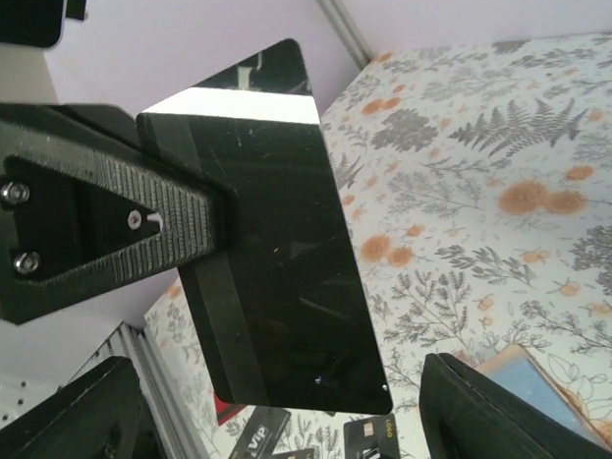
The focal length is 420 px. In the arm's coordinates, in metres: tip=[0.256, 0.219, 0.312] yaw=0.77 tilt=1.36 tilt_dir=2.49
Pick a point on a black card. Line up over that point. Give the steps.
Black card: at (370, 433)
Going straight down, the gripper lands at: (315, 401)
Error right in the image ≈ -0.112 m (measured parallel to the ground, though from here the point appears right of the landing spot)
Error up in the image ≈ 0.123 m (measured parallel to the ground, though from here the point appears below the landing spot)
Image right, in the arm's axes = (cos(yaw), sin(yaw)) = (cos(0.77), sin(0.77)) = (0.718, 0.696)
Image up, in the arm's axes = (-sin(yaw), cos(yaw)) = (-0.696, 0.718)
Move = error right · image right + error up · image up = -0.112 · (0.718, 0.696) + 0.123 · (-0.696, 0.718) = (-0.166, 0.010) m
Goal = tip + move = (0.256, 0.219) + (-0.166, 0.010) = (0.090, 0.229) m
Distance to move = √((-0.166)² + 0.010²) = 0.166 m
Lined up already (within 0.02 m)? 0.166 ≥ 0.02, so no
